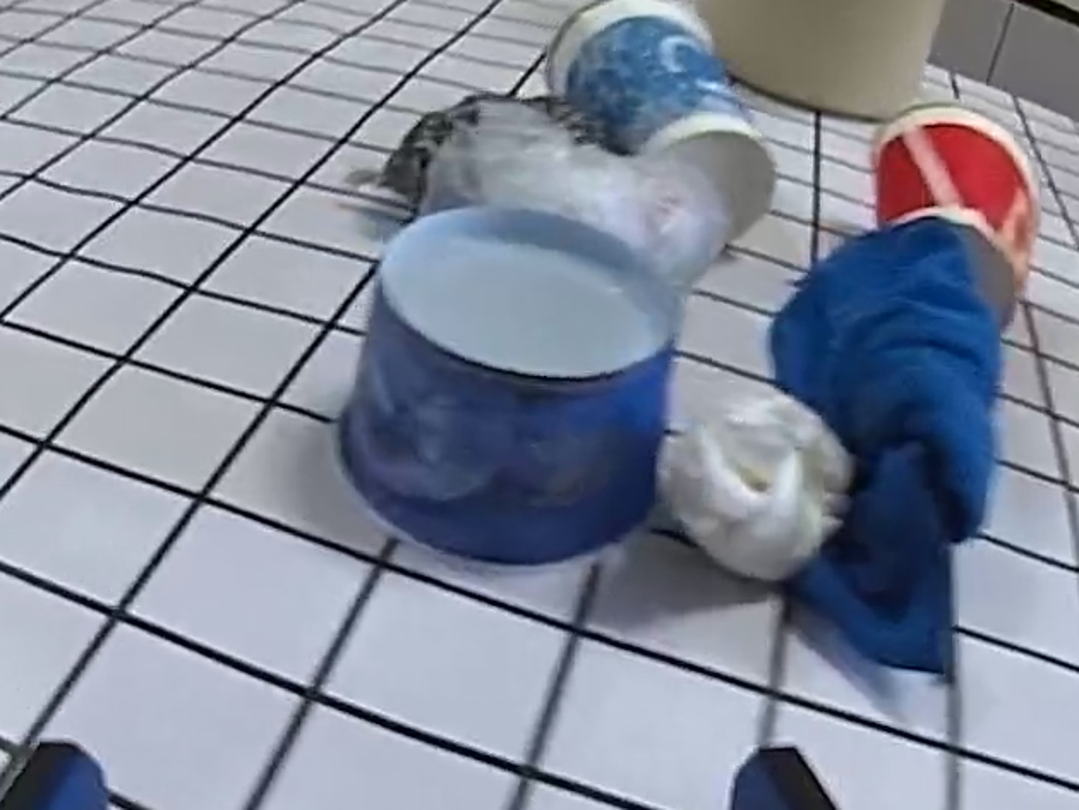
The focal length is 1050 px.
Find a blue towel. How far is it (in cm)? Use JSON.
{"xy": [889, 335], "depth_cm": 24.7}
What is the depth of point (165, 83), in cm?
41.6
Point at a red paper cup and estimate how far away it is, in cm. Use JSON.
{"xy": [947, 165], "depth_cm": 31.1}
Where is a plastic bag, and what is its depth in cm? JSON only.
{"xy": [757, 483], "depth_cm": 21.8}
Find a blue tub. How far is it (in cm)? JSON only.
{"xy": [508, 390], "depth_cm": 20.9}
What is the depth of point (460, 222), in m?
0.25
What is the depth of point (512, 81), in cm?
44.5
